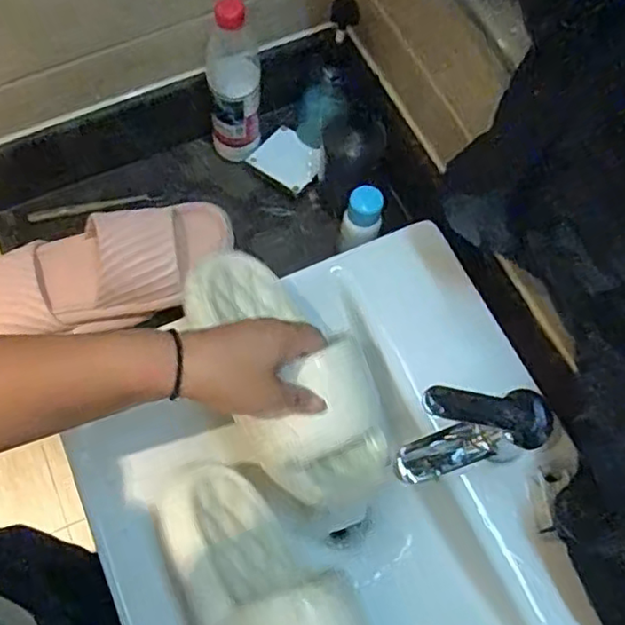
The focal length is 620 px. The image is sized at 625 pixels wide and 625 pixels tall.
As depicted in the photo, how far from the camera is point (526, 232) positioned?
520 mm

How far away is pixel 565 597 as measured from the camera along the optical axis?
1.709ft

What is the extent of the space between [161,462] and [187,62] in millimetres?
475

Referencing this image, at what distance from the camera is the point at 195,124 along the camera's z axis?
0.81 m

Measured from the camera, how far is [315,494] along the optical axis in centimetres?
49.8

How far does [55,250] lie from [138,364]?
1.105 ft

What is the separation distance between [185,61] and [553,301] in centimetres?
50.3

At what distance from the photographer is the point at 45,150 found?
2.413ft

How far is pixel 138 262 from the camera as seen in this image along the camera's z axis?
641mm

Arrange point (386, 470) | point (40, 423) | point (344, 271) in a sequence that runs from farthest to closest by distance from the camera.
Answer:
point (344, 271)
point (386, 470)
point (40, 423)

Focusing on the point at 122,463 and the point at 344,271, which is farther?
the point at 344,271

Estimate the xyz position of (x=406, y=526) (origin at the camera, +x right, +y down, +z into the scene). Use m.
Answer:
(0.089, 0.207, 0.598)

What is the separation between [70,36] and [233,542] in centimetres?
53.6

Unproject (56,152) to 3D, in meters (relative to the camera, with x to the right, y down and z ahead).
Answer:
(-0.311, -0.193, 0.746)

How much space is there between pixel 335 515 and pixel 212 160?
482 mm

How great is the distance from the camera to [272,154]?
816 millimetres

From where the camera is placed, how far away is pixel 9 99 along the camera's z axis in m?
0.67

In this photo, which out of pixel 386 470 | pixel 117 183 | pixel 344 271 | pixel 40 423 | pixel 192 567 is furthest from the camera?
pixel 117 183

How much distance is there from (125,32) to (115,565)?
0.55m

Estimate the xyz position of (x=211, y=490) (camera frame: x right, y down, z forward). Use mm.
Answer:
(-82, 145, 494)

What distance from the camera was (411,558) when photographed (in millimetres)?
587

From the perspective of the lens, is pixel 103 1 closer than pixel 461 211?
No

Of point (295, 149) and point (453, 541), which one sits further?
point (295, 149)
